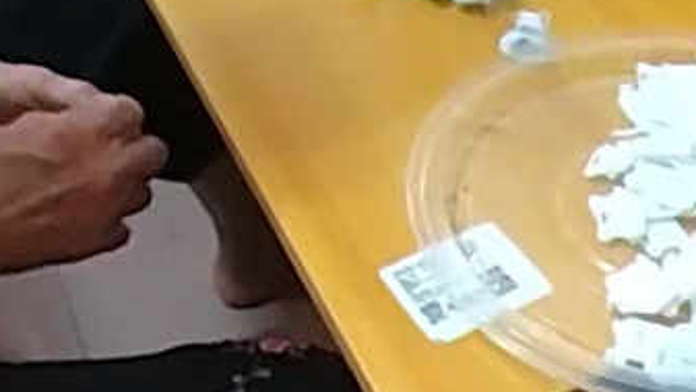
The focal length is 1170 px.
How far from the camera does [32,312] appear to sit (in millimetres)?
1106

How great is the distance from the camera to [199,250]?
3.975 feet

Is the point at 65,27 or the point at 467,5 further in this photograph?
the point at 65,27

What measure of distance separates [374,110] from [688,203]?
6.56 inches

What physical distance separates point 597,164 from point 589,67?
0.287 feet

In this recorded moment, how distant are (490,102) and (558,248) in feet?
0.353

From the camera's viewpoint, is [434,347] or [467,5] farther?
[467,5]

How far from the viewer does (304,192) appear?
546 millimetres

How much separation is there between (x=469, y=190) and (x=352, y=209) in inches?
2.17

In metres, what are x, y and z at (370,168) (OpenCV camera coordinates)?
(0.011, -0.013, 0.563)

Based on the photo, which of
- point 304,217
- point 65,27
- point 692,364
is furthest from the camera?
point 65,27

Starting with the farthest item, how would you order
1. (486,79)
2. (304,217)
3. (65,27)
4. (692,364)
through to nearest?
(65,27), (486,79), (304,217), (692,364)

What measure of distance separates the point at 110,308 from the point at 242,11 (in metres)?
0.586

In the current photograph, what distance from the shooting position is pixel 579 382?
0.458m

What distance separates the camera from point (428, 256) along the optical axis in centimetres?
50.9

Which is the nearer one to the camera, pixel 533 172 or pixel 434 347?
pixel 434 347

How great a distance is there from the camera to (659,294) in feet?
1.560

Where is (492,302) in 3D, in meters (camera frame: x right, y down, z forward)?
(0.060, 0.044, 0.489)

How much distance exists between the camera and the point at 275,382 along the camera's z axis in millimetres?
609

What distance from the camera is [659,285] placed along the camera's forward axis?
0.479m

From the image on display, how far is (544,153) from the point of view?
0.565 m

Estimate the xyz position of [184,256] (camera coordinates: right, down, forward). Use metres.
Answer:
(-0.165, 0.061, 1.204)

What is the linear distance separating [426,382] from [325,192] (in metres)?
0.120
